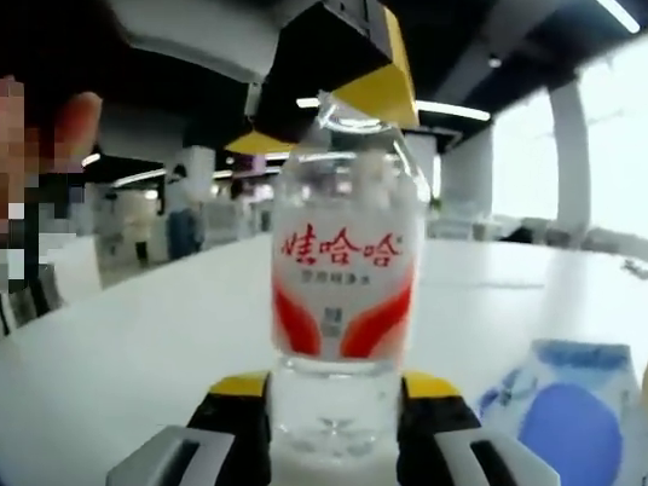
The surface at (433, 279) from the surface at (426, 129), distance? ~5.393 meters.
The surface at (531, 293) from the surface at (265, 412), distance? ~0.416 meters.
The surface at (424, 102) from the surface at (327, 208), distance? ~4.418 meters.
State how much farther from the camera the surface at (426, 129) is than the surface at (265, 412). ~4.692 meters.
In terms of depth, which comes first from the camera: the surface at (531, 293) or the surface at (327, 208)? The surface at (327, 208).
